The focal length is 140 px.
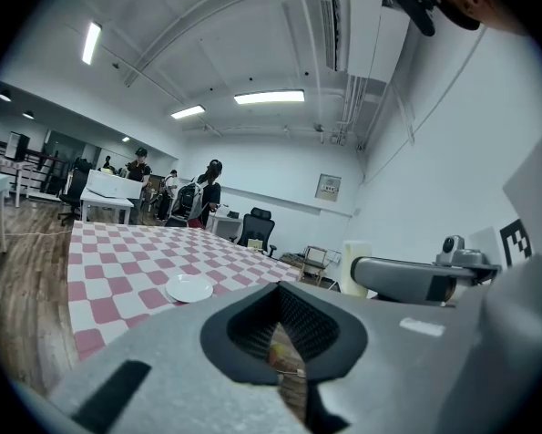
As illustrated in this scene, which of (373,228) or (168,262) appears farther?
(373,228)

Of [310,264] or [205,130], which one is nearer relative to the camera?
[310,264]

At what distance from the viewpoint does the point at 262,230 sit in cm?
223.7

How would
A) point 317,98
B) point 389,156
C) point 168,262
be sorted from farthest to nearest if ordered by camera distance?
point 317,98 → point 389,156 → point 168,262

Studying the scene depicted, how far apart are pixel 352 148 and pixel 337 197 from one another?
125.7 centimetres

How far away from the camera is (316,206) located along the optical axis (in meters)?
2.894

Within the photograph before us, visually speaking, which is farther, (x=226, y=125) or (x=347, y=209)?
(x=226, y=125)

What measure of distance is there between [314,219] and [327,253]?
2.612 feet

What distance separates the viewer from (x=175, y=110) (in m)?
3.184

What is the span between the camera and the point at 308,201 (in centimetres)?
295.7

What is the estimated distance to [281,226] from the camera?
313.5cm

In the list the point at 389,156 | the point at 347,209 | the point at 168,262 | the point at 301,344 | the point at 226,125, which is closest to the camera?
the point at 301,344

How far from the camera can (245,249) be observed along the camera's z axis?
1039 mm

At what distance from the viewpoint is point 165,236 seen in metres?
0.753

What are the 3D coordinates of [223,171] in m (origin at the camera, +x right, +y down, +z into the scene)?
(-1.360, -1.295, 3.745)

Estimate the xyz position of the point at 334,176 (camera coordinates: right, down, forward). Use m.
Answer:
(1.401, -0.896, 2.809)

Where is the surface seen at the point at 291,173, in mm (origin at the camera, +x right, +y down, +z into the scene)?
(466, -1014, 3118)

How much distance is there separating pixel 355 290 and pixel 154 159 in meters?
6.228

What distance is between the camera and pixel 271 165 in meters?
3.291

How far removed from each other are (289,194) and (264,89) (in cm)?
229.3

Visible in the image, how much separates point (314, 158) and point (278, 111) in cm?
137.2

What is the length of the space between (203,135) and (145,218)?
3351mm

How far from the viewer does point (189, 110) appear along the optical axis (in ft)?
8.272
